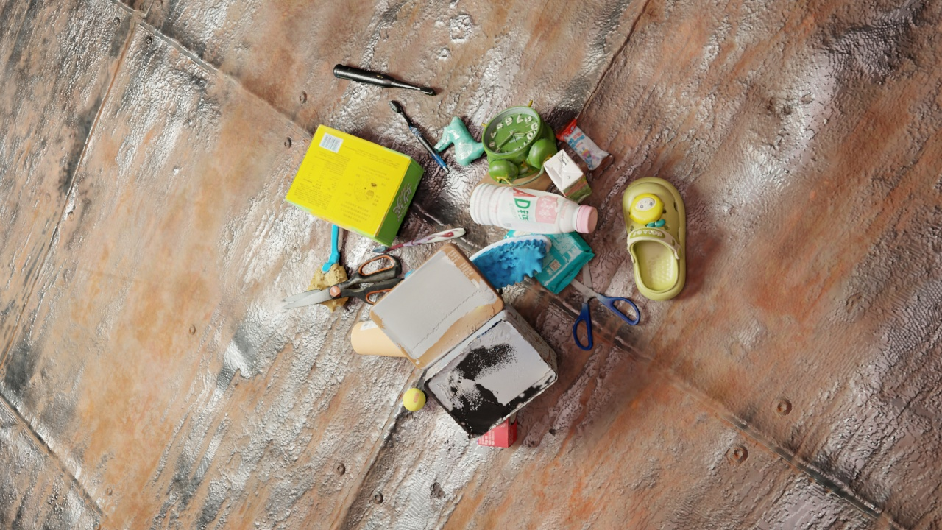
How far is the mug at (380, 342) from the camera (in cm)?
120.4
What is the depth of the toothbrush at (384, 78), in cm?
123.2
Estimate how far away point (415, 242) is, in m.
1.201
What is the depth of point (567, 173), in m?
1.020
